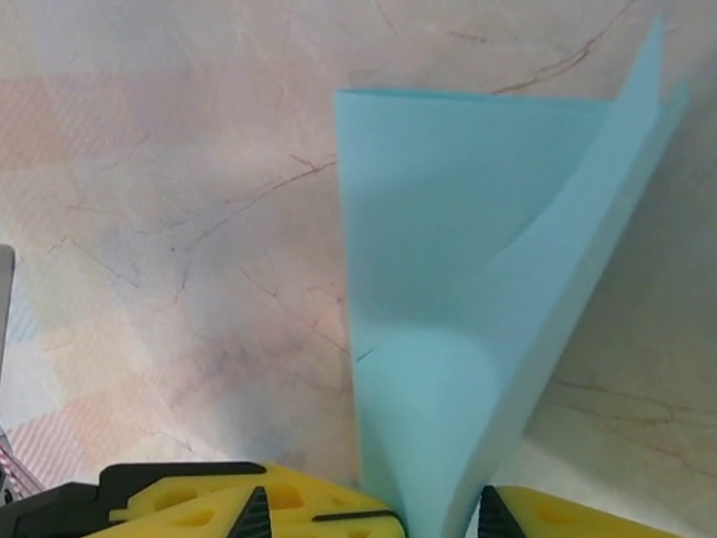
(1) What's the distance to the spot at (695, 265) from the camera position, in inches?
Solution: Looks like 3.0 in.
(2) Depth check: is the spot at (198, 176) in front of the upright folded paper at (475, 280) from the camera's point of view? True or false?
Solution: False
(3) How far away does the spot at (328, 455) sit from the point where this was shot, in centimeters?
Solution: Around 15.5 cm.
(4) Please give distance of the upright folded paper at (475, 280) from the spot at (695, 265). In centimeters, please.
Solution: Around 3.5 cm.
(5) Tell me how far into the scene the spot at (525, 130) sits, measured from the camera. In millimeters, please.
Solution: Estimated at 87 mm.
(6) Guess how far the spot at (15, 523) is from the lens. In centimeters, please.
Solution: 11.7 cm, roughly.
